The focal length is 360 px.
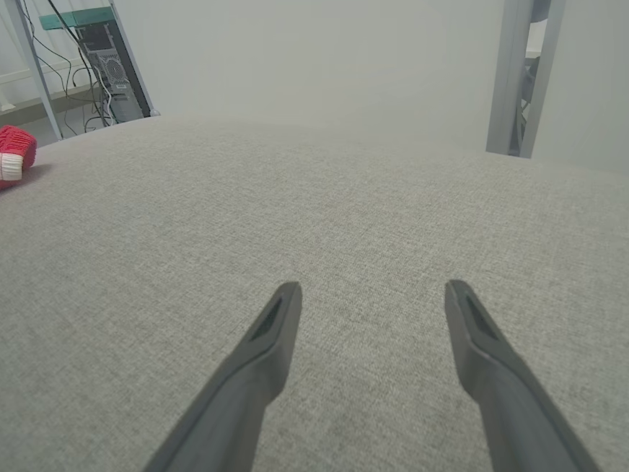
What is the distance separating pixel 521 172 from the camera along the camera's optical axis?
23.2 cm

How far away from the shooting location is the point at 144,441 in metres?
0.114

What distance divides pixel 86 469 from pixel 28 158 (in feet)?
1.056

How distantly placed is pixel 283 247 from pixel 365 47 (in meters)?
0.528

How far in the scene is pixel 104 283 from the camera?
0.186m

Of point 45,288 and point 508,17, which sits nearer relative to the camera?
point 45,288

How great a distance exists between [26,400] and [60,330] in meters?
0.032

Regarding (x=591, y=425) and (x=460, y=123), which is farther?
(x=460, y=123)

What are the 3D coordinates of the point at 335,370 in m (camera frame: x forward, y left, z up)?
(0.119, -0.007, -0.046)

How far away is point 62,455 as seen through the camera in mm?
117

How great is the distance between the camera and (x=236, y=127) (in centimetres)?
42.6

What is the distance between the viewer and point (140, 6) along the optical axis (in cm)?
90.2

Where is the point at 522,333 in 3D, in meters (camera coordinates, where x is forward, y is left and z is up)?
(0.116, -0.074, -0.035)

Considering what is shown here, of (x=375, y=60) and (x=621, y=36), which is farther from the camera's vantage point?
(x=375, y=60)

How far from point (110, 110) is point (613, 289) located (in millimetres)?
1903

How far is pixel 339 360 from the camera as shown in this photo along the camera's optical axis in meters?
0.122

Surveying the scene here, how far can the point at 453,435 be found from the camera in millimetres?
93

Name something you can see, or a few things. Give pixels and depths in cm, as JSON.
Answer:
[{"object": "pale wall", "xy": [310, 37], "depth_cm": 65.8}, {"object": "computer tower", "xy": [112, 65], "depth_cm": 154.7}, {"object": "metal post", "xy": [508, 68], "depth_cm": 47.7}]
